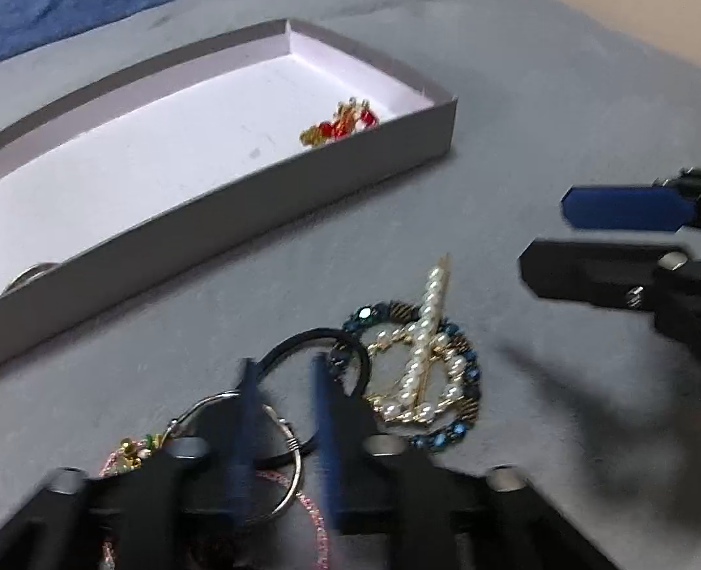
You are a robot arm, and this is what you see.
The z-distance from the camera to the point at (469, 408) is 13 cm.
Measured in 3D, the distance from the point at (161, 310) to the point at (596, 209) is 18 cm.
The estimated depth of the point at (596, 209) from the camera is 14 cm.
The point at (129, 372) lies at roughly 14 cm from the camera.
Of the point at (75, 10) and the point at (366, 387), the lower depth value goes to the point at (366, 387).
In camera coordinates, the point at (398, 66) has a depth of 23 cm.
